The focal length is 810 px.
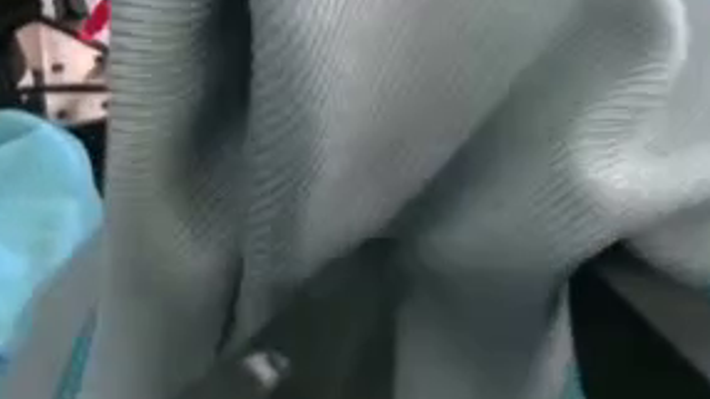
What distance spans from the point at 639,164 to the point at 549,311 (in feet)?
0.08

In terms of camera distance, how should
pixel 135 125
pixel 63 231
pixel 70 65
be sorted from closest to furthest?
pixel 135 125
pixel 63 231
pixel 70 65

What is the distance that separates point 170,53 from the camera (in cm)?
9.0

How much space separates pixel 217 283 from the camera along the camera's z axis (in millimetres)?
97

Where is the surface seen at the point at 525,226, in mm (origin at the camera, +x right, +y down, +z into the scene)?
(20, 3, 94)

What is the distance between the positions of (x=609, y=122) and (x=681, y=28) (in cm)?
1.4

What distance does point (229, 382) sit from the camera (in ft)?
0.23

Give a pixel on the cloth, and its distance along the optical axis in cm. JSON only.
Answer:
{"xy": [405, 50], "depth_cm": 9.1}

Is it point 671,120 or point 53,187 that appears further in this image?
point 53,187

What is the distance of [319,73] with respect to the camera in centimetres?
8.6

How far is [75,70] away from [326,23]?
21.90 inches

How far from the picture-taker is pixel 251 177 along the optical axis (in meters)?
0.09

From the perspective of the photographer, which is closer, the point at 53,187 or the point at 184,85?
the point at 184,85

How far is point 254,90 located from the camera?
8.9 centimetres

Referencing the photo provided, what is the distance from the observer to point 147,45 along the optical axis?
0.292 ft

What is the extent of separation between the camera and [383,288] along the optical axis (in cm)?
9.0

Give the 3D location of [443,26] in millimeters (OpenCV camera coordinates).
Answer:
(10, -20, 92)
